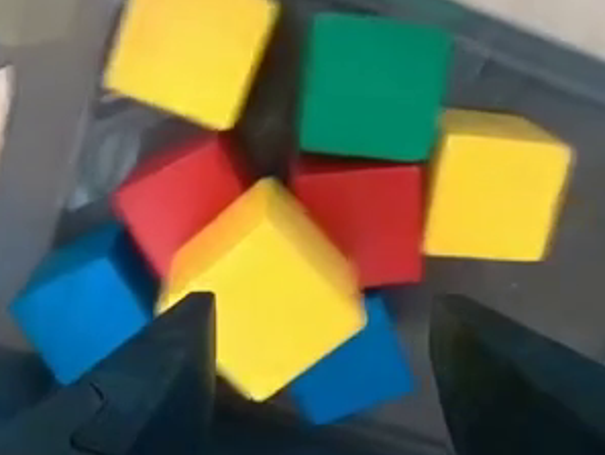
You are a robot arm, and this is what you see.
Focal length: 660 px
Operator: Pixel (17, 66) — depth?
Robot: About 17.1 centimeters.
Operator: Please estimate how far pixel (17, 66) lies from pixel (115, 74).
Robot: About 4.7 centimeters.
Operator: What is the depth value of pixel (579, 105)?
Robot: About 18.9 centimeters.
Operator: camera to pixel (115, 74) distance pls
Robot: About 14.2 centimeters.
